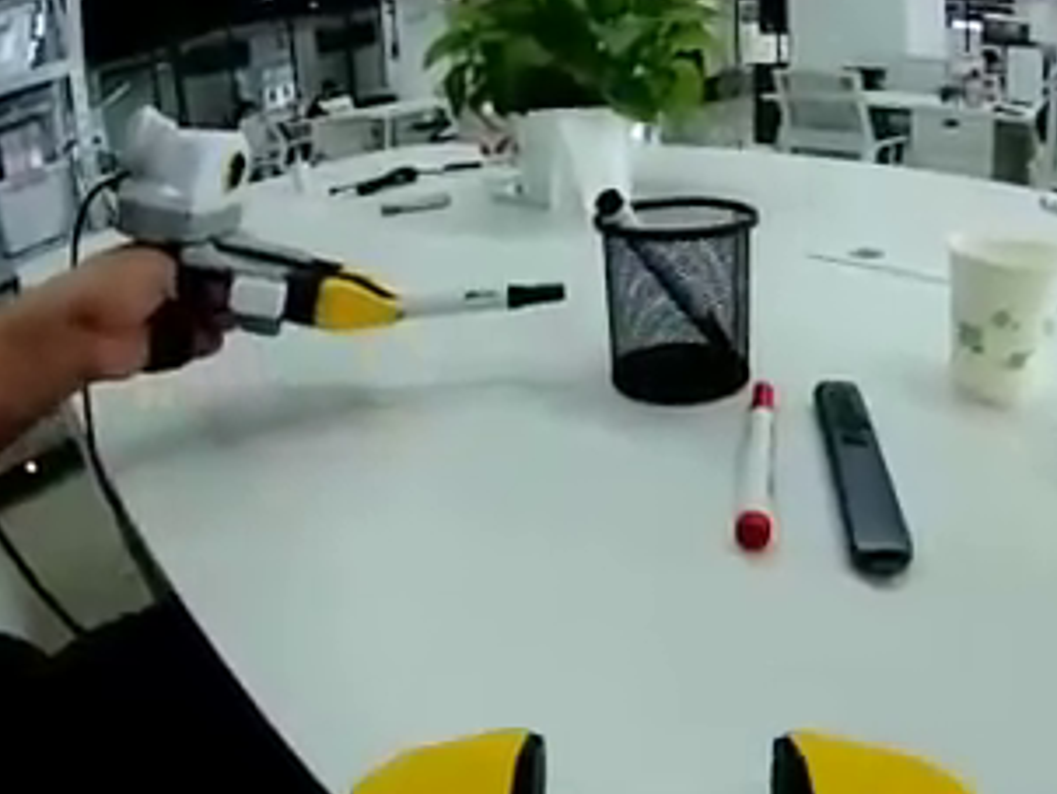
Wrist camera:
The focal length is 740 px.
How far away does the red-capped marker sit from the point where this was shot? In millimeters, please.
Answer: 282 millimeters
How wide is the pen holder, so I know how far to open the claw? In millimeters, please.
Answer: 75 millimeters
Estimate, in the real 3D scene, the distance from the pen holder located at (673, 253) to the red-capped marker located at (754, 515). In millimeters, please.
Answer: 146 millimeters
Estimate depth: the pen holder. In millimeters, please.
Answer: 363 millimeters
